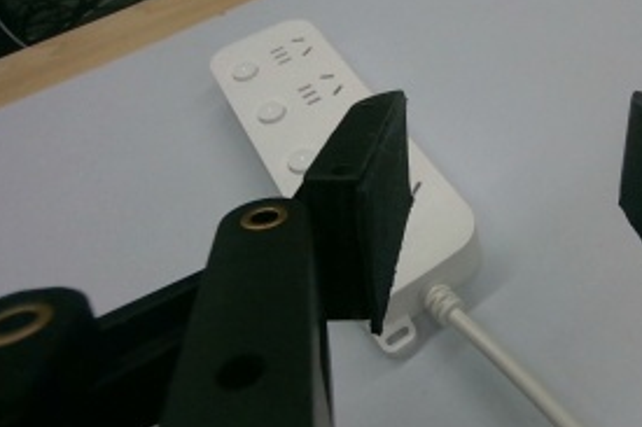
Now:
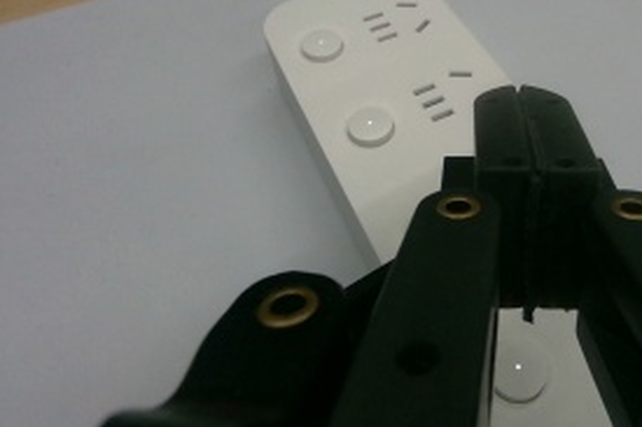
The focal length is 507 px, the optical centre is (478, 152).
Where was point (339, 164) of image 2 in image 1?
[253, 135]
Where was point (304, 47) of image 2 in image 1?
[234, 73]
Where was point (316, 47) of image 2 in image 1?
[241, 72]
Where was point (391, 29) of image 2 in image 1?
[287, 55]
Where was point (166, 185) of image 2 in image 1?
[160, 168]
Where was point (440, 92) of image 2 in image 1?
[313, 88]
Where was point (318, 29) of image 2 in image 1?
[242, 61]
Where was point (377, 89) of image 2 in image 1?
[276, 92]
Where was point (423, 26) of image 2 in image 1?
[307, 51]
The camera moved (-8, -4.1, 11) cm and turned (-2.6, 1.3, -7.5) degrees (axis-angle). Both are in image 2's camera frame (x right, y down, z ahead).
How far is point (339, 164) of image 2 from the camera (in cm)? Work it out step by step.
In image 1: (253, 135)
Lens distortion: small
Corrected for the turn = (253, 135) rotated by (2.6, -1.3, 7.5) degrees = (244, 81)
Disparity in x = 244 − 339 = -95 px
Pixels from centre = 244 − 478 = -234 px
Depth = (focal length × move right − pixels from centre × move ahead) ÷ disparity = (507 × (-8) − (-234) × 11) ÷ (-95) = (-4056 − (-2574)) ÷ (-95) = -1482 ÷ (-95) = 15.6 cm
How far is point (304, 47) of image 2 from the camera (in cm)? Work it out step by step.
In image 1: (234, 73)
Lens distortion: small
Corrected for the turn = (234, 73) rotated by (2.6, -1.3, 7.5) degrees = (232, 16)
Disparity in x = 232 − 304 = -72 px
Pixels from centre = 232 − 478 = -246 px
Depth = (focal length × move right − pixels from centre × move ahead) ÷ disparity = (507 × (-8) − (-246) × 11) ÷ (-72) = (-4056 − (-2706)) ÷ (-72) = -1350 ÷ (-72) = 18.8 cm
